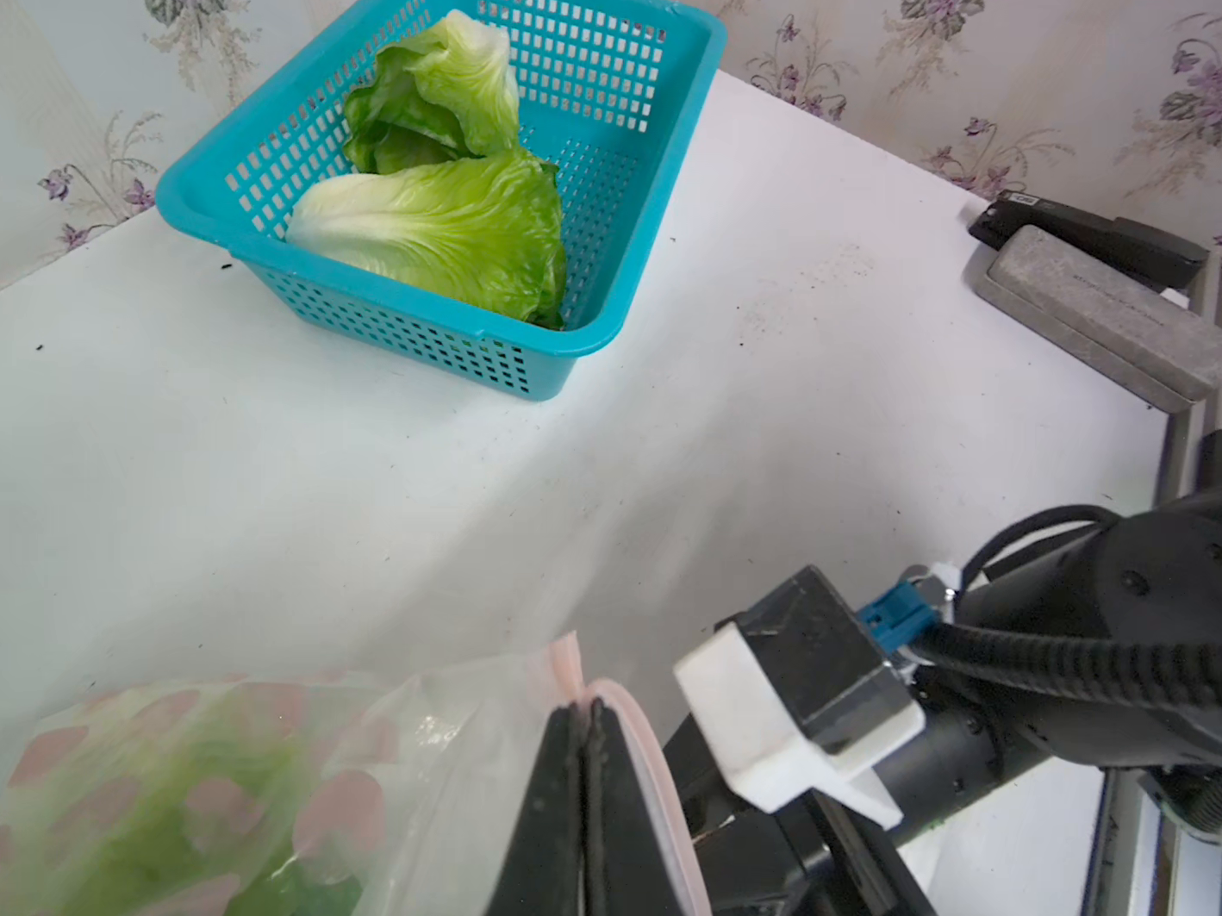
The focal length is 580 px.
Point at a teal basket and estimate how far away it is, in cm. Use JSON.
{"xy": [615, 55], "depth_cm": 49.7}
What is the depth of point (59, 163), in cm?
41.7
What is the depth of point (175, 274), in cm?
41.8
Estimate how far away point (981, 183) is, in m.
0.614
